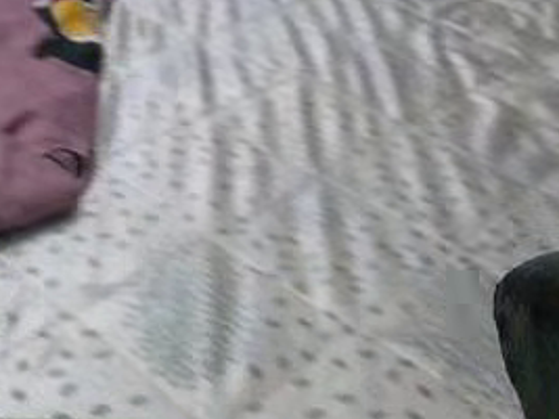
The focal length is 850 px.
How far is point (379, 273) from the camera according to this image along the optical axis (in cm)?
47.4

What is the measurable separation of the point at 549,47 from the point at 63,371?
548 mm

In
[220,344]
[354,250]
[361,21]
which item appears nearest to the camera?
[220,344]

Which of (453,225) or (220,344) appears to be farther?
(453,225)

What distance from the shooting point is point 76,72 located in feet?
1.829

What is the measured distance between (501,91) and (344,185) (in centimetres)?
20.7

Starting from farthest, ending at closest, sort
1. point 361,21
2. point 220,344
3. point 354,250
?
point 361,21 > point 354,250 > point 220,344

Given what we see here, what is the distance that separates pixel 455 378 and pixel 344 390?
0.186ft

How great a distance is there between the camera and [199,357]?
39.9 cm

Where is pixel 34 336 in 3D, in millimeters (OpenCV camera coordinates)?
(-116, 60, 391)

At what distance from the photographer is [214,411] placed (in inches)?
14.76

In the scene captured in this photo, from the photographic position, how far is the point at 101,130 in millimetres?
546

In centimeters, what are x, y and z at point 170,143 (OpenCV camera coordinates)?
(-7.1, -4.2, 54.7)

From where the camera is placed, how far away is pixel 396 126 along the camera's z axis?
0.611m

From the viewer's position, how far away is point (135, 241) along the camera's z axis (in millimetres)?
460

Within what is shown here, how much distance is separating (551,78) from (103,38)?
35.8 cm

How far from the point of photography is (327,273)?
18.37 inches

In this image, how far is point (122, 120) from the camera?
560mm

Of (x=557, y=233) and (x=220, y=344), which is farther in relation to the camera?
(x=557, y=233)

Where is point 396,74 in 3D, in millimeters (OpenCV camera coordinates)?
(89, -104, 675)

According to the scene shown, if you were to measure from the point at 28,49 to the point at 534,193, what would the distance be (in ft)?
1.139

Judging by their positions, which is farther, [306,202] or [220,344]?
[306,202]

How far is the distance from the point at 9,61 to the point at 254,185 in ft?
0.605
